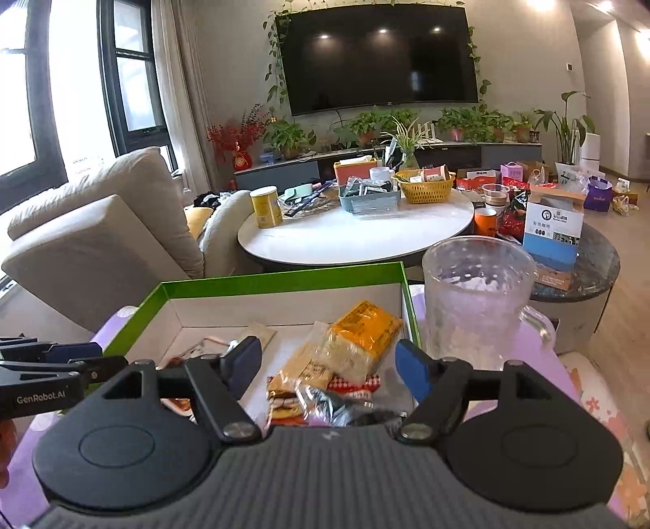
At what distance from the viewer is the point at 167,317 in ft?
1.033

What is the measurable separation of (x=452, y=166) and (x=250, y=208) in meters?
1.783

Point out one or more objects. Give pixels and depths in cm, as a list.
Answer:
- orange cake pack (365,330): 23.0 cm

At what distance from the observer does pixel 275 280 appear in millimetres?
297

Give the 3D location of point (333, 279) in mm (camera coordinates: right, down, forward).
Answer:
(5, 8, 289)

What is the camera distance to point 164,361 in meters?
0.291

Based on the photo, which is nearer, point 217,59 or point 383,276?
point 383,276

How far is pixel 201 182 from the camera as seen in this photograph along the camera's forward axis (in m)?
2.107

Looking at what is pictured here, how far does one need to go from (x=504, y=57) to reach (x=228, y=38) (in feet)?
7.669

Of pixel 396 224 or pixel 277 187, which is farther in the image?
pixel 277 187

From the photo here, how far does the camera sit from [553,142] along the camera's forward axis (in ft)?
6.649

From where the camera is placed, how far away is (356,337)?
0.722 feet

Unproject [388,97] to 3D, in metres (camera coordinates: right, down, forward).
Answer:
(0.475, -1.363, 2.067)

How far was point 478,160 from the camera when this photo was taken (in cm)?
211.8

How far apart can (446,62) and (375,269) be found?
248.3cm

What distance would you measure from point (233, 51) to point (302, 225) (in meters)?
2.048

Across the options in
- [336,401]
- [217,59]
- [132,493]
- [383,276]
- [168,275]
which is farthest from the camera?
[217,59]

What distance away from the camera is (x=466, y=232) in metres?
0.724
